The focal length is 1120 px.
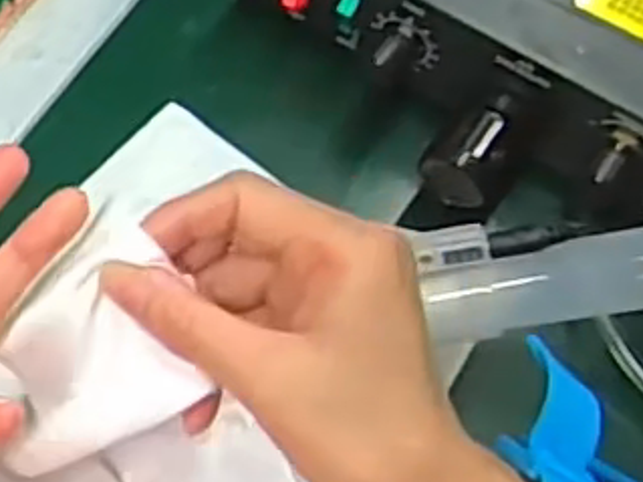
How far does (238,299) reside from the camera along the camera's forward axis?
12.85 inches

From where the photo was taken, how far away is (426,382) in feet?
0.967

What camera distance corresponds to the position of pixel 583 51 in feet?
1.296

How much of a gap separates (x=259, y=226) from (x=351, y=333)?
37 mm

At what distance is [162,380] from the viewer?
313 mm

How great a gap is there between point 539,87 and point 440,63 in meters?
0.039

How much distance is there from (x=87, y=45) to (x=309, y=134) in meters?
0.097

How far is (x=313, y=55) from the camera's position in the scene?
44.8 cm

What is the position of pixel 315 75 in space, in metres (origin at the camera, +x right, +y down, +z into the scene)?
(-0.003, -0.065, 0.446)

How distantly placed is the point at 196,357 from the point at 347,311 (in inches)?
1.66

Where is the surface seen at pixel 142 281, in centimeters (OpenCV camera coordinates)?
(-4.8, 1.1, 29.9)

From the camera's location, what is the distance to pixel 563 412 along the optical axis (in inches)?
12.78

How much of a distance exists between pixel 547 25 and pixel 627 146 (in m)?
0.049

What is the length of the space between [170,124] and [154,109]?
0.010 m

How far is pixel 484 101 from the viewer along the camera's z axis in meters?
0.414

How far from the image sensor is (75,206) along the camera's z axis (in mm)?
298

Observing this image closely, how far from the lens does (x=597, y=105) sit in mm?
392

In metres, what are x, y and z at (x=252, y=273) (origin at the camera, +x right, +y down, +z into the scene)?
(-0.020, 0.009, 0.324)
